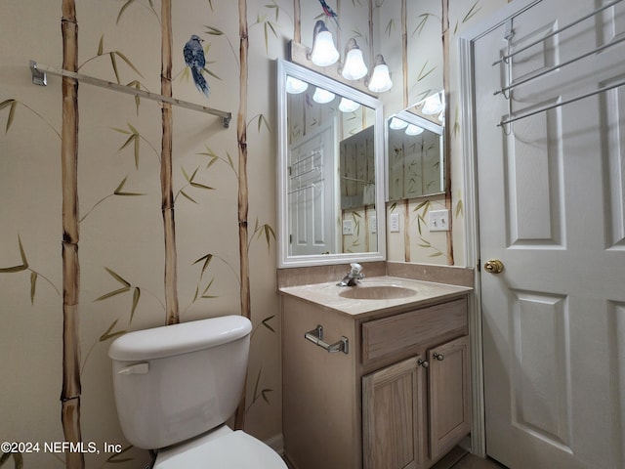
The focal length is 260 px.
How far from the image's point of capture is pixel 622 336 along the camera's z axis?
0.87 m

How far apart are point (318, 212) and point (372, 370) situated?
32.4 inches

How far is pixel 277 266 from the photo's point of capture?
1275 mm

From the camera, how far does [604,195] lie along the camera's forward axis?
0.90m

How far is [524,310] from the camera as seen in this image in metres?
1.09

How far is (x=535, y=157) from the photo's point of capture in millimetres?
1050

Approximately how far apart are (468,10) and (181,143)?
149 cm

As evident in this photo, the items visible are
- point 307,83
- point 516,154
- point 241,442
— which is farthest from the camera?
point 307,83

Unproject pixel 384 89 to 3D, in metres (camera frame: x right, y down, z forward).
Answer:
(0.43, -0.87, 1.56)

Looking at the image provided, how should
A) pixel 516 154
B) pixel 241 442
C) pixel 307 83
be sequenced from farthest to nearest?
pixel 307 83 > pixel 516 154 > pixel 241 442

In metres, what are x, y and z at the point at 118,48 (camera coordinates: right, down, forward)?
(-0.72, -0.69, 0.96)

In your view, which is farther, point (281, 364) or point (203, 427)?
point (281, 364)

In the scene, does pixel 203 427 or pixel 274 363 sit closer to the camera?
pixel 203 427

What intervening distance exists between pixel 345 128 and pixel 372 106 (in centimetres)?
26

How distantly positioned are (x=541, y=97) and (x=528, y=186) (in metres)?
0.35

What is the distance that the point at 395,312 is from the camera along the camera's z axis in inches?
38.1

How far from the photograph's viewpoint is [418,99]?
4.89 feet

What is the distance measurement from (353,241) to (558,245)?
0.91 metres

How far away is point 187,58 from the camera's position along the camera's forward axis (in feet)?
3.56

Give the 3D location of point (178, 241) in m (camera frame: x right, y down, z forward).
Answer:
(-0.54, 0.03, 1.04)

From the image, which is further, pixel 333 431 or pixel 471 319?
pixel 471 319

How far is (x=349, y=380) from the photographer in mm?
886

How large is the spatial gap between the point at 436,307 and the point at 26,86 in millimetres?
1646
